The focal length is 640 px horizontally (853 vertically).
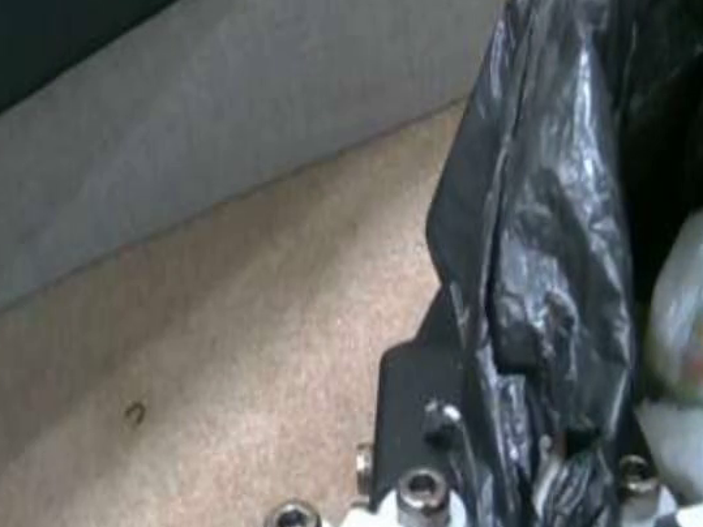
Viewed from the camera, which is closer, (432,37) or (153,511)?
(153,511)

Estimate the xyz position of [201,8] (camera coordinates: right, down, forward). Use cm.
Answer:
(-10.6, -13.6, 47.3)

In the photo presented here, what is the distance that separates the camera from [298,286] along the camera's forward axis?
0.531 meters

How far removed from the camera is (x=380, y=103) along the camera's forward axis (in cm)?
58.5

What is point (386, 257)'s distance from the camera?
0.526 meters

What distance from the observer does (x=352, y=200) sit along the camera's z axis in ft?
1.875

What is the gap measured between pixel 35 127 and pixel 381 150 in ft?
0.925

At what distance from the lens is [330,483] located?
17.00 inches

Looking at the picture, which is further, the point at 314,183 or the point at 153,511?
the point at 314,183

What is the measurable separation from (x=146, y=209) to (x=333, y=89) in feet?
0.587

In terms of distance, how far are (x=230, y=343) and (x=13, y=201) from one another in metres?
0.181

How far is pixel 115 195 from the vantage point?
0.541 metres

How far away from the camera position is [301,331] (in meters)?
0.506

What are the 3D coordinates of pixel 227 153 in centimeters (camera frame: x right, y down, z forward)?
(-10.5, -7.0, 56.0)

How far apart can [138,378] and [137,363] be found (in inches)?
0.47

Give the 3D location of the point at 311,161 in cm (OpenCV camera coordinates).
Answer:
(-3.6, -7.0, 59.8)

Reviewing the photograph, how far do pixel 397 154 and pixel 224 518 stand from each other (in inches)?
11.40

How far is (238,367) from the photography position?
1.636ft

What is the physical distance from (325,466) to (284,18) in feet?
0.844

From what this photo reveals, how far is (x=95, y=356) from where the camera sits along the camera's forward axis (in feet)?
1.734
